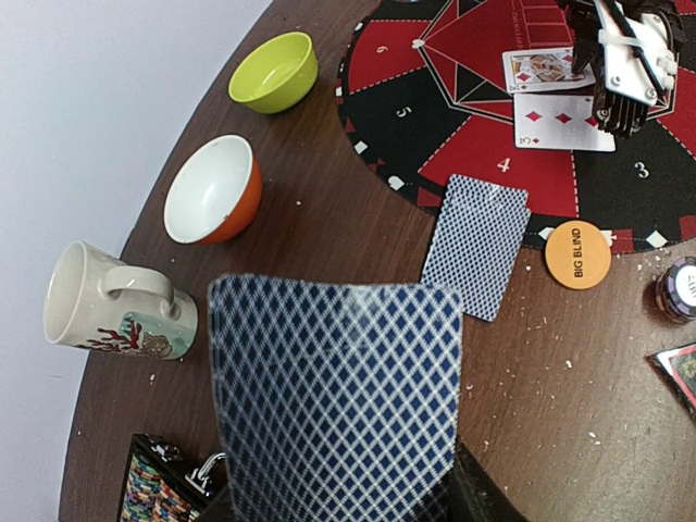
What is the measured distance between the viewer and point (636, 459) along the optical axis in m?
0.167

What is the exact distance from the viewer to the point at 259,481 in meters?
0.065

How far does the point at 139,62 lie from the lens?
404 millimetres

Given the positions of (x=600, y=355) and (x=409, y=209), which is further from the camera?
(x=409, y=209)

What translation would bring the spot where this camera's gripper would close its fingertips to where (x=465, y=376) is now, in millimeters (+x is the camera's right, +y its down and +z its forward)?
(71, 19, 139)

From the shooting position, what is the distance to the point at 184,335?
12.88 inches

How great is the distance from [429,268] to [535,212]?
0.297 feet

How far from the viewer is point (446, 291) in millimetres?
79

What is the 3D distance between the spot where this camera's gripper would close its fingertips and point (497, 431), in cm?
15.8

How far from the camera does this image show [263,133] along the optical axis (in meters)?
0.400

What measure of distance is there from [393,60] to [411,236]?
216 millimetres

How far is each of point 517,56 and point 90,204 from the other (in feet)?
1.801

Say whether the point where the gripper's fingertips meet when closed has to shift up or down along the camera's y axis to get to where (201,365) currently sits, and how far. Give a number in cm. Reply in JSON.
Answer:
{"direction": "down", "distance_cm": 3.9}

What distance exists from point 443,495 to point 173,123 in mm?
582

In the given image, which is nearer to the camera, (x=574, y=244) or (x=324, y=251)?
(x=574, y=244)

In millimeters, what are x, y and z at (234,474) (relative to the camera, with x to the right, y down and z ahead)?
(-26, 42, 65)

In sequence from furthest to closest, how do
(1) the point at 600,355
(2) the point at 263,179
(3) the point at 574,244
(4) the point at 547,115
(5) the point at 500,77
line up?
(2) the point at 263,179
(5) the point at 500,77
(4) the point at 547,115
(3) the point at 574,244
(1) the point at 600,355

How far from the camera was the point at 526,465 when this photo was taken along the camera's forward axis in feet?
0.647

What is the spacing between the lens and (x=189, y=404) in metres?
0.319

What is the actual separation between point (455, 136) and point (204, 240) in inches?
9.35

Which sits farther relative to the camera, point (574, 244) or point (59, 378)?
point (59, 378)

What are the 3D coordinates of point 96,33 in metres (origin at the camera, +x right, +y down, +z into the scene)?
(-0.353, -0.320, 0.331)

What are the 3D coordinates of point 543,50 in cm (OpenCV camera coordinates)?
(18.2, -21.8, 28.4)

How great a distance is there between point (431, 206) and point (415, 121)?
0.303 ft

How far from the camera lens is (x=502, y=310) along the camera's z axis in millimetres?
237

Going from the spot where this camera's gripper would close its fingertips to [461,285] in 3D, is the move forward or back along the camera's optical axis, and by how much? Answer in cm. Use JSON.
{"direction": "forward", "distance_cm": 15.9}

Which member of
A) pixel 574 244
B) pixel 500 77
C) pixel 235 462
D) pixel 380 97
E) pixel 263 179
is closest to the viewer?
pixel 235 462
